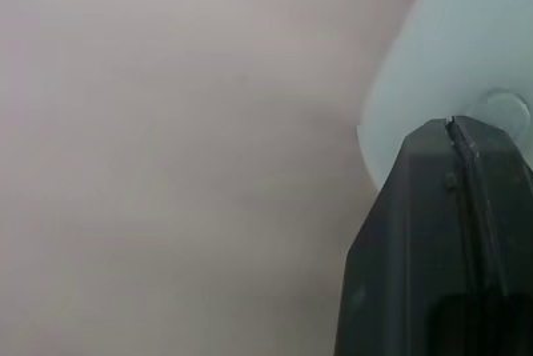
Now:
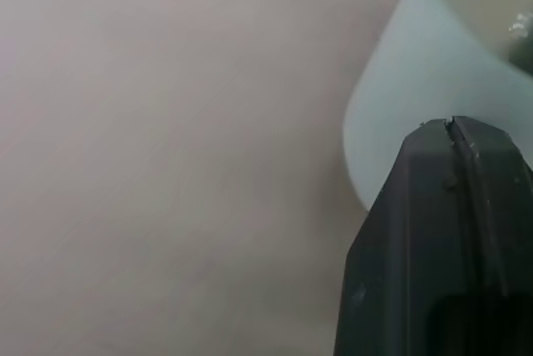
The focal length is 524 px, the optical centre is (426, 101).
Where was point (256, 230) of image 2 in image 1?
[269, 309]
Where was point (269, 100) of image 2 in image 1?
[280, 178]
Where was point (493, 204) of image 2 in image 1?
on the gripper
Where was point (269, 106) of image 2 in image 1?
[280, 183]
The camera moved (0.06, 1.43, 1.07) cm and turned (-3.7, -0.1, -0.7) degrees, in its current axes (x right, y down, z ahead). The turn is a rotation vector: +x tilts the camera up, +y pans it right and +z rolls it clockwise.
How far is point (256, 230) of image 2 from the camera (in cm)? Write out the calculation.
Match in image 1: (269, 309)
Lens distortion: small
Corrected for the turn = (269, 309) rotated by (3.7, 0.1, 0.7) degrees = (271, 269)
Shift in y = 269 - 230 = 39 px
Pixels from centre = 269 - 101 = 168 px
Depth = (focal length * move down - pixels from centre * move ahead) / shift = (524 * 1.43 - 168 * 1.07) / 39 = (749.32 - 179.76) / 39 = 569.56 / 39 = 14.6 cm
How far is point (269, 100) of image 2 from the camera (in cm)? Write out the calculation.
Match in image 1: (280, 178)
Lens distortion: small
Corrected for the turn = (280, 178) rotated by (3.7, 0.1, 0.7) degrees = (281, 142)
Shift in y = 142 - 100 = 42 px
Pixels from centre = 142 - 101 = 41 px
Depth = (focal length * move down - pixels from centre * move ahead) / shift = (524 * 1.43 - 41 * 1.07) / 42 = (749.32 - 43.87) / 42 = 705.45 / 42 = 16.8 cm
